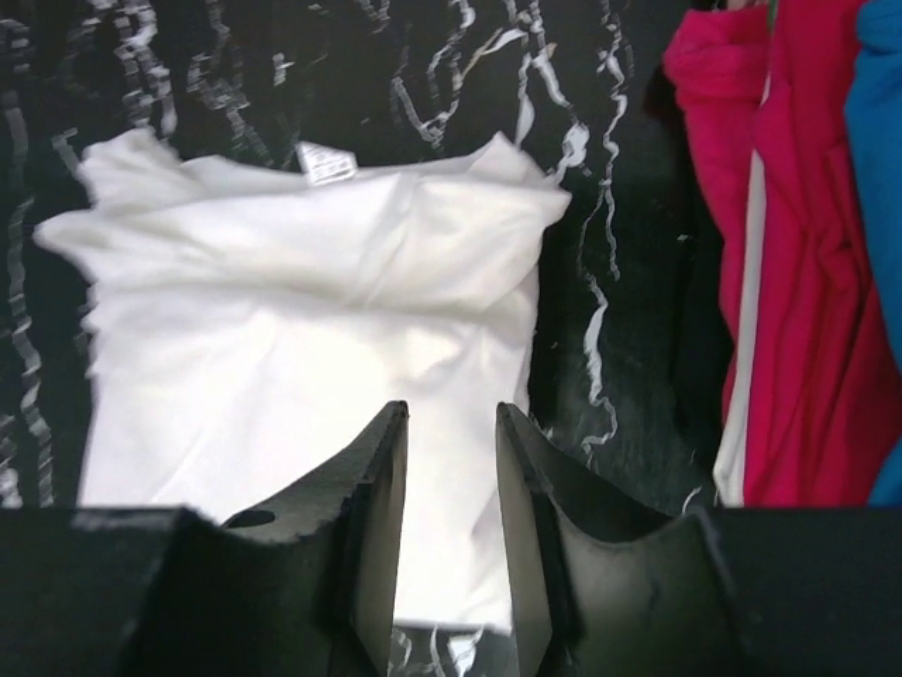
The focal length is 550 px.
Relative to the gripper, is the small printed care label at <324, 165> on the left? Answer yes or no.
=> Yes
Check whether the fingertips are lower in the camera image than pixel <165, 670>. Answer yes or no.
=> No
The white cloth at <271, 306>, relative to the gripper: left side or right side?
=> Left
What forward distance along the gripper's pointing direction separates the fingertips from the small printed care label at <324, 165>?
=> 17 centimeters
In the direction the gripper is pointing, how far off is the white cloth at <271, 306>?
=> 9 centimeters
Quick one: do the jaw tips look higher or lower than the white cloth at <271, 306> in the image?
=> Lower
